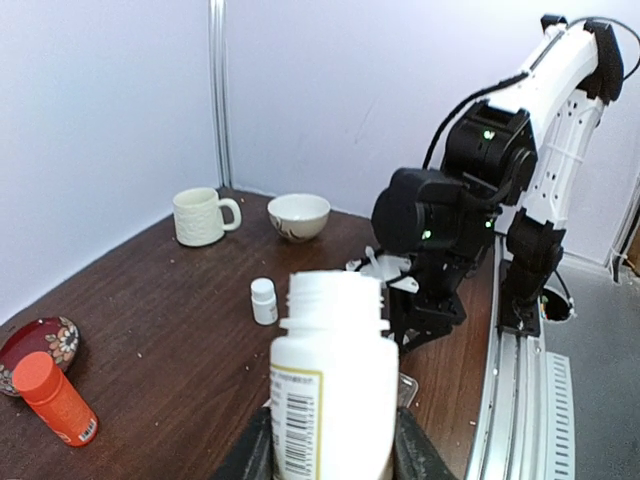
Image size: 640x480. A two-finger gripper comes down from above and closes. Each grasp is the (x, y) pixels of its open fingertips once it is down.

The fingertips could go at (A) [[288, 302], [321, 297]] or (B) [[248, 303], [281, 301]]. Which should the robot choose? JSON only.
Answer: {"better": "B", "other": "misses"}

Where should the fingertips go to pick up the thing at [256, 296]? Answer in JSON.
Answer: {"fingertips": [[246, 305], [283, 301]]}

